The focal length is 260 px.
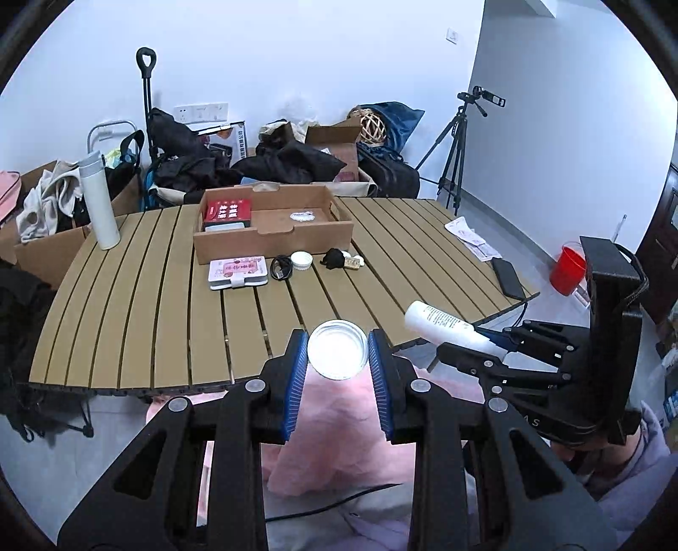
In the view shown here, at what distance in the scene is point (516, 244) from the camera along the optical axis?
1.96 metres

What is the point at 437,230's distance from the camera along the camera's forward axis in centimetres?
72.1

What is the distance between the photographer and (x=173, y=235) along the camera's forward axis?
0.51 m

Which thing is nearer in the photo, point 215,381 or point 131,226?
point 215,381

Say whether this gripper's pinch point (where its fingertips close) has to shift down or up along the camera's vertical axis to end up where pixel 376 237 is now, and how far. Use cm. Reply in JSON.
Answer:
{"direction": "up", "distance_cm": 11.3}

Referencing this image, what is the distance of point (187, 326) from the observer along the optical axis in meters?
0.34

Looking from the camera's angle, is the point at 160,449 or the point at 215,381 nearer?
the point at 160,449

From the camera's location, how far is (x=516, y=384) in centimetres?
12.7

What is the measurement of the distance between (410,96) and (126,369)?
5.091ft

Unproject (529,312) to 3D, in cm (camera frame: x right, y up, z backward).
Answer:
(118.1, -26.1, -126.9)

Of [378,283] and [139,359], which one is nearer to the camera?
[139,359]

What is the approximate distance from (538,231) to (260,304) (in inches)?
97.48

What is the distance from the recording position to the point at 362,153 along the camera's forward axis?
3.248 ft

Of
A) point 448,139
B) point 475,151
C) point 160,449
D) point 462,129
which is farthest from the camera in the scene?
point 475,151

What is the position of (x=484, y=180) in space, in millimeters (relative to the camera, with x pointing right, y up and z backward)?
(1555, 937, -2315)

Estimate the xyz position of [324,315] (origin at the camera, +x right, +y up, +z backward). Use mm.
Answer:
(-20, -71, -412)

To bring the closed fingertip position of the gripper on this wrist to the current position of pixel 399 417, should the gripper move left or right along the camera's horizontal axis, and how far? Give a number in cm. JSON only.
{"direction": "right", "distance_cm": 1.9}

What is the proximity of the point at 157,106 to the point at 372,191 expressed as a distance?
1.01 meters

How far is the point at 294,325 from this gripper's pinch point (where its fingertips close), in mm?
268

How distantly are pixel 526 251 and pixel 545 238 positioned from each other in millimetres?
239

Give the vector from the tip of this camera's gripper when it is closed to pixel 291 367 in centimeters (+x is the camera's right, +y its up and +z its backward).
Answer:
(-1.6, -0.1, 4.1)

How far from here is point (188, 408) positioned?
63 millimetres

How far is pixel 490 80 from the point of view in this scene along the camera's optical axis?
181.2cm

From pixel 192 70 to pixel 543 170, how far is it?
262.2 centimetres

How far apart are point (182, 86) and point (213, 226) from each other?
0.86 metres

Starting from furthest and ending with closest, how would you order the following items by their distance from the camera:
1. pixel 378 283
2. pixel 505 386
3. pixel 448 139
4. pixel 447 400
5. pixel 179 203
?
pixel 448 139 → pixel 179 203 → pixel 378 283 → pixel 505 386 → pixel 447 400

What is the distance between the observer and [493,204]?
228.6cm
